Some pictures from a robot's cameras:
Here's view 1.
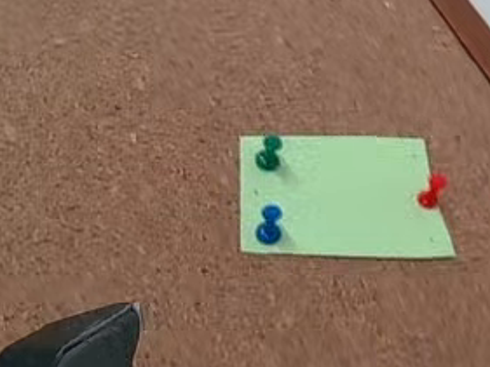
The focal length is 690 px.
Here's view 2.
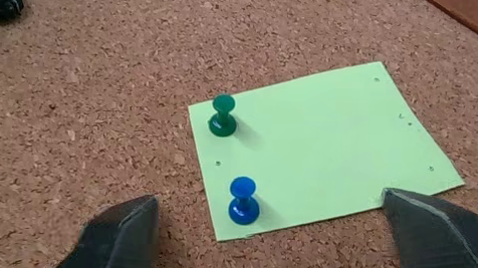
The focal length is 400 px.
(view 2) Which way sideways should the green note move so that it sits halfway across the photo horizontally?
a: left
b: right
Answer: a
